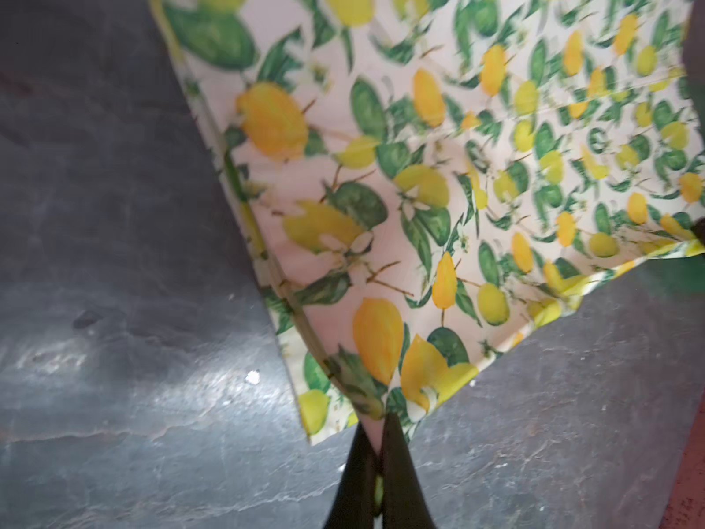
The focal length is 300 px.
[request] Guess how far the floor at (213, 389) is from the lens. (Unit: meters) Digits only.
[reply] 0.138
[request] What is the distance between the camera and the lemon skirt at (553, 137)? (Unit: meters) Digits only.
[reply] 0.189
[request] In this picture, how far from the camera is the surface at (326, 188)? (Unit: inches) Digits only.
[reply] 5.2
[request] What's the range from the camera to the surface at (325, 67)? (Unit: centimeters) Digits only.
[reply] 13.1
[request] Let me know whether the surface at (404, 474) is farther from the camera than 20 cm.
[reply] no
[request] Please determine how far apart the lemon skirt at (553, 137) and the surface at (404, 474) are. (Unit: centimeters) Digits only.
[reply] 21.4
